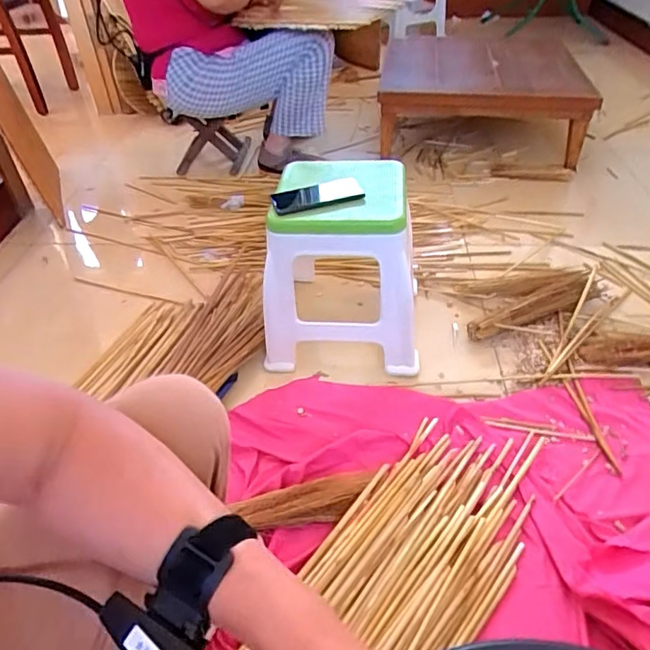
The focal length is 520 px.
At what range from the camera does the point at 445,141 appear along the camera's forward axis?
2.00 metres

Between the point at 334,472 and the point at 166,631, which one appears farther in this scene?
the point at 334,472

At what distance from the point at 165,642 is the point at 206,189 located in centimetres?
158.8

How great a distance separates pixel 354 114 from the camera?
2.34 m

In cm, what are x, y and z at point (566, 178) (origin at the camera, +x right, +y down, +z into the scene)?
(78.6, -47.5, 168.4)

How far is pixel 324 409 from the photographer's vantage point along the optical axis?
3.309 feet

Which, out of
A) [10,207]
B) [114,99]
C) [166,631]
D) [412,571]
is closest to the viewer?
[166,631]

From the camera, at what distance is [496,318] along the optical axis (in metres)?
1.13

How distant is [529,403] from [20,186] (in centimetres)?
151.8

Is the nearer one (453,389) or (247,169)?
(453,389)

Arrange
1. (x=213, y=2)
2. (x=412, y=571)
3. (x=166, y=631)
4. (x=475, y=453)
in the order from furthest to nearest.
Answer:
1. (x=213, y=2)
2. (x=475, y=453)
3. (x=412, y=571)
4. (x=166, y=631)

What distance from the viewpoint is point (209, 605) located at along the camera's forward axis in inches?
11.70

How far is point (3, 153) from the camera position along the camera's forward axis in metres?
1.48

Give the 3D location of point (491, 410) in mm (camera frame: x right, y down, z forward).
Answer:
(313, 161, 982)

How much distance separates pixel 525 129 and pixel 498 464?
137.1 centimetres

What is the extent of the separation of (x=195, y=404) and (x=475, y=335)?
80.3cm

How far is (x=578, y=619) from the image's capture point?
2.326 feet

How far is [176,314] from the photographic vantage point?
123.8 centimetres

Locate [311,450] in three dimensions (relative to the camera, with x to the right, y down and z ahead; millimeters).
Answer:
(-23, 216, 909)

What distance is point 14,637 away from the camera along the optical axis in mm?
363

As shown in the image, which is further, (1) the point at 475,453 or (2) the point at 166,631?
(1) the point at 475,453

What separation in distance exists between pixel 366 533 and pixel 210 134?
5.395ft

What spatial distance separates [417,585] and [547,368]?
1.714ft
